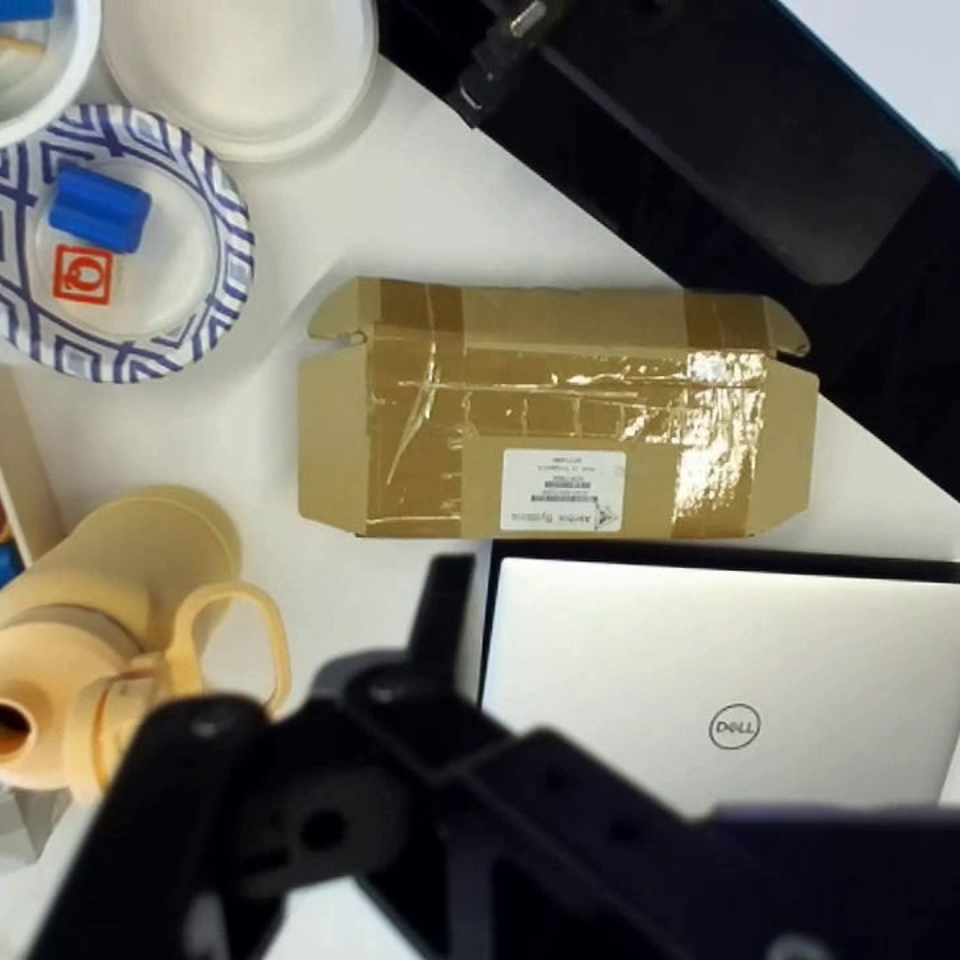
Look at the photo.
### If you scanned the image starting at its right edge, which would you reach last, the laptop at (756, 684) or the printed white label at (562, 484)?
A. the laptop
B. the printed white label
B

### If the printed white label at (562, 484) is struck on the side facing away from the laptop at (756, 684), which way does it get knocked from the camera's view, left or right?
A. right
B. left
A

